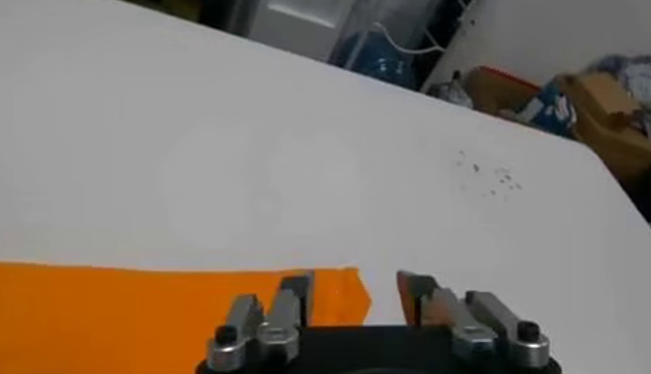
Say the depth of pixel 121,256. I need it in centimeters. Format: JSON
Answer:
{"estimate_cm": 34.2}
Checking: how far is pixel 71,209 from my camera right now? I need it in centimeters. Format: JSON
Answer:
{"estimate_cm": 35.2}
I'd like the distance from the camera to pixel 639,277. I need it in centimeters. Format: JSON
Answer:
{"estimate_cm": 60.0}
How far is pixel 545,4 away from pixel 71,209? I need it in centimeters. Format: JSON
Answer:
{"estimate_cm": 214.6}
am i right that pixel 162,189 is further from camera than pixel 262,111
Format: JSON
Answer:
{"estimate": false}
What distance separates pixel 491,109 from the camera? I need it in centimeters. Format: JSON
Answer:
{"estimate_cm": 194.6}
